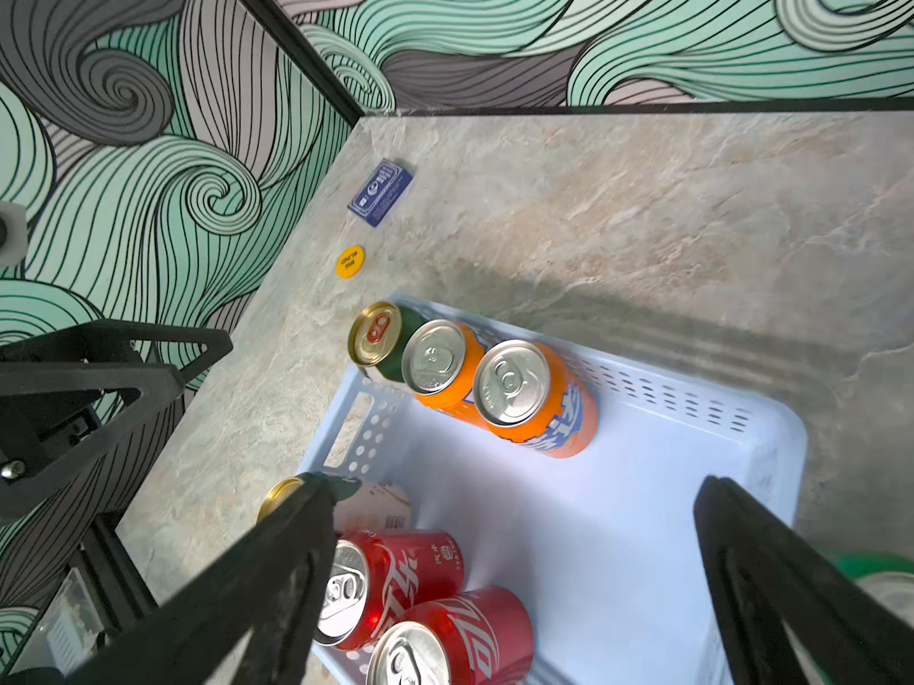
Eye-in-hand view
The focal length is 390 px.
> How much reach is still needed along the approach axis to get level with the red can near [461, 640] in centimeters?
6.5
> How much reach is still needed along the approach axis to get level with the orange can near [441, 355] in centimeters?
18.2
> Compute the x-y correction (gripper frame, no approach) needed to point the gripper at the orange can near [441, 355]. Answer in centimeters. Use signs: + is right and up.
[-4.9, -4.7]
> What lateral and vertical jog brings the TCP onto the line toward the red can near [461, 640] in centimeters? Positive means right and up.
[-2.8, -16.0]
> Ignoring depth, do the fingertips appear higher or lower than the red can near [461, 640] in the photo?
higher
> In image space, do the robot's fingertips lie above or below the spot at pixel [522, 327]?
below
